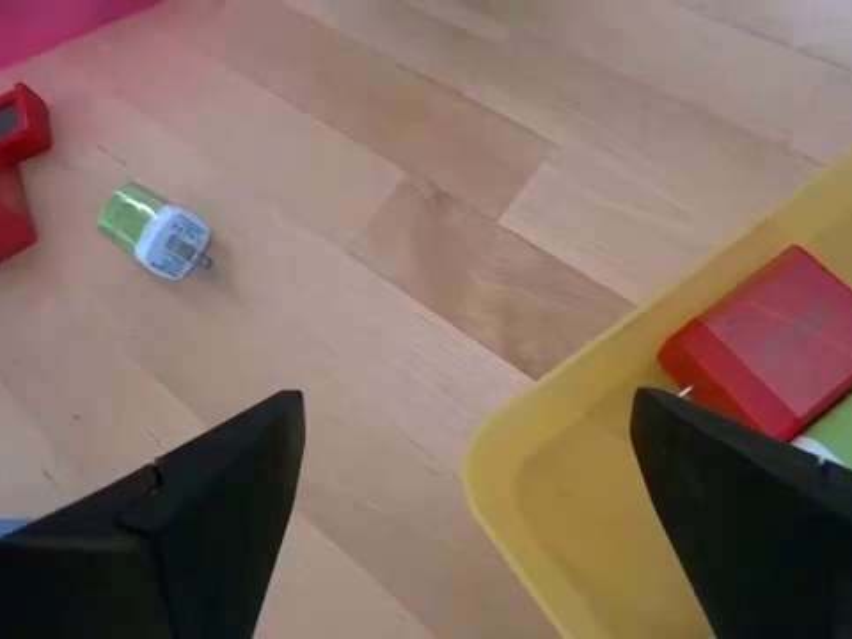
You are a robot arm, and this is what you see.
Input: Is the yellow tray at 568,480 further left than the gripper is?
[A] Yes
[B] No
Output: [B]
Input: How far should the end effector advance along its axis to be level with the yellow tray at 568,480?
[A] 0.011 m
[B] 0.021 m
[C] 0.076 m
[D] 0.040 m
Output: [C]
